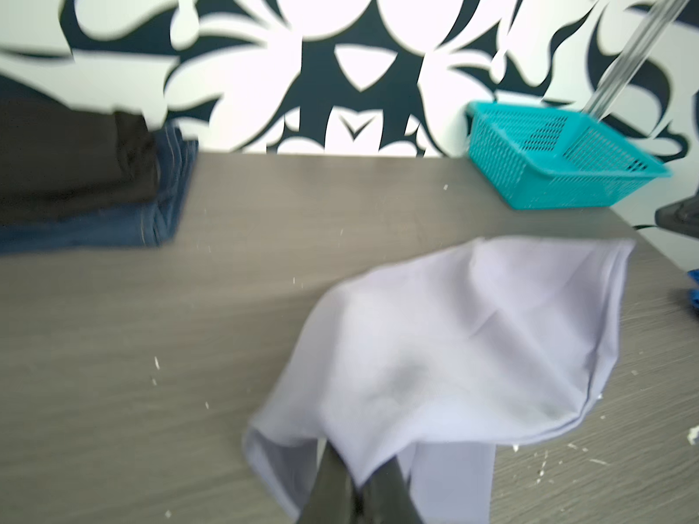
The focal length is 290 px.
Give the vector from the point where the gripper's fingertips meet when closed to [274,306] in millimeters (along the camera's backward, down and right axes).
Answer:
(-267, 3, -93)

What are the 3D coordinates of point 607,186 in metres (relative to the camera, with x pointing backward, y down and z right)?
(-0.565, -0.140, 0.505)

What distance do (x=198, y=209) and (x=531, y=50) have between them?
2.329 ft

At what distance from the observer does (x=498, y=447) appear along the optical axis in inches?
12.02

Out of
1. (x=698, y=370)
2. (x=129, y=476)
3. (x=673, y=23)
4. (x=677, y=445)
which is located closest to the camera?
(x=129, y=476)

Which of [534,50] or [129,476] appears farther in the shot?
[534,50]

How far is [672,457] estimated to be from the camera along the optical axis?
32.9 centimetres

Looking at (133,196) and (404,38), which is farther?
(404,38)

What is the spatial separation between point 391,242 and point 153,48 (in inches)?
18.08

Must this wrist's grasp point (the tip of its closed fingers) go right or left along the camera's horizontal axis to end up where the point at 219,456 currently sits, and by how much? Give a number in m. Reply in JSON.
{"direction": "left", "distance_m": 0.114}

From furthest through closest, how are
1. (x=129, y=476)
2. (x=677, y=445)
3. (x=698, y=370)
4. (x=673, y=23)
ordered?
(x=673, y=23), (x=698, y=370), (x=677, y=445), (x=129, y=476)

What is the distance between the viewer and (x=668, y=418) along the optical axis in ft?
1.175

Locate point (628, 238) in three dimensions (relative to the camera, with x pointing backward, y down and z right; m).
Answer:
(-0.602, -0.046, 0.579)

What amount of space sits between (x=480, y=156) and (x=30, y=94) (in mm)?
790

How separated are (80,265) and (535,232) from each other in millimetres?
713

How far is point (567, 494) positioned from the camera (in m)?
0.289

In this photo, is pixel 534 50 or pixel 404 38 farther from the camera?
pixel 534 50

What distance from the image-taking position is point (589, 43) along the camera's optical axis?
617 millimetres

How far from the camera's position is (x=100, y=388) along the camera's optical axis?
277 millimetres

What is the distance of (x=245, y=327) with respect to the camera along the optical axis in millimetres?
340

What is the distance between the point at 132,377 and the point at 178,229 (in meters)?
0.198

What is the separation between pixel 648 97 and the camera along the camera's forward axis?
0.633 m

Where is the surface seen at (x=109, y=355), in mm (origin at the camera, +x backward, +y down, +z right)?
(-297, 87, -240)

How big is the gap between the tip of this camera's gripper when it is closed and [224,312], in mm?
291

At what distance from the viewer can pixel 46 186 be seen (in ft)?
0.976

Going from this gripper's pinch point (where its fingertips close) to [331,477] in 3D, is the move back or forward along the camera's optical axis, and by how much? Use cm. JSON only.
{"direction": "back", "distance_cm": 3.1}

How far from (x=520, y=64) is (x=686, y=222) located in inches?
20.58
